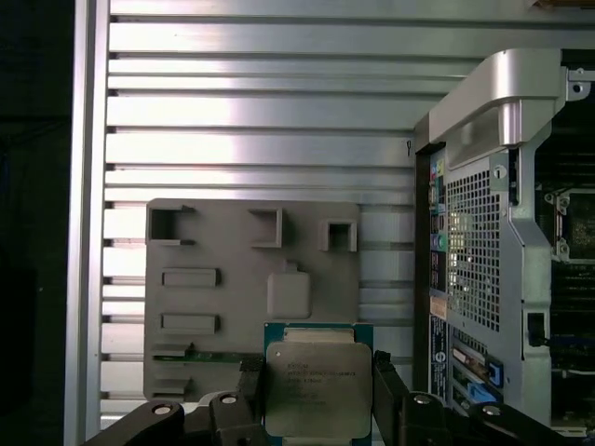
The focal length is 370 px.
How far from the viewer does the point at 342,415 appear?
0.15 meters

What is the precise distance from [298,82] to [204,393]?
338 millimetres

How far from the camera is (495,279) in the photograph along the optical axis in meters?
0.25

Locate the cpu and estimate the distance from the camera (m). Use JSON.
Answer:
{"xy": [318, 391], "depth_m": 0.147}

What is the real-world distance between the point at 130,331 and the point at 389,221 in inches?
11.61

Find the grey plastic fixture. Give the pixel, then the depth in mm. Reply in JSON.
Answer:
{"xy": [250, 287], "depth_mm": 379}

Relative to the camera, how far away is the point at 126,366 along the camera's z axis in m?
0.38

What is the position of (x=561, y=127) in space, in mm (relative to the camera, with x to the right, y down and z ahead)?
(263, -96, 368)

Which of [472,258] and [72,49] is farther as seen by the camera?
[72,49]

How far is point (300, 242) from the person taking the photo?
381 millimetres

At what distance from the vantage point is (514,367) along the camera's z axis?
0.22 m

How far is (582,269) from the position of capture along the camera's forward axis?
1.198 ft

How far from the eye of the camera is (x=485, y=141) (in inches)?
10.26

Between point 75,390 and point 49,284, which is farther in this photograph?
point 49,284

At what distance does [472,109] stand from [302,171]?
180mm

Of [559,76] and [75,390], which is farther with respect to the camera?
[75,390]

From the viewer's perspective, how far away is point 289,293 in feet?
0.78

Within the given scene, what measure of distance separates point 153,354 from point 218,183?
180 millimetres

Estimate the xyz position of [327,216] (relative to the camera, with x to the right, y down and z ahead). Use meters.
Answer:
(0.031, -0.007, 0.382)
